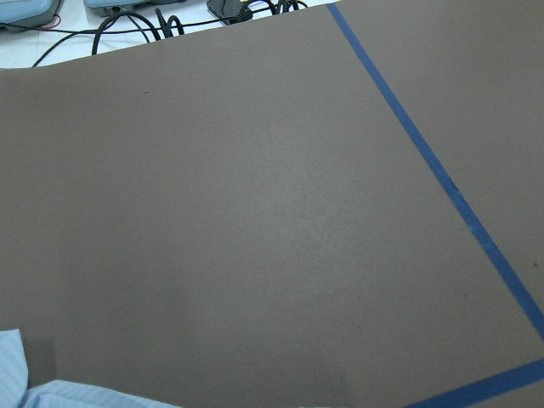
Tell me how far into the scene the surface at (361, 280) sits, measured from the camera. In millimetres, please. 262
What depth would a depth sensor at the camera report for the surface at (253, 138) (millimetres)? 340
Estimate how far from the lens the surface at (270, 76) is. In millimetres, please. 383
What depth would a depth sensor at the camera report for the surface at (393, 133) (millimetres)? 334
What's the distance to the surface at (450, 72) from the camera position (millimetres)? 372
Between the surface at (66, 338) and the surface at (393, 133), what's the distance (millimetres)? 289
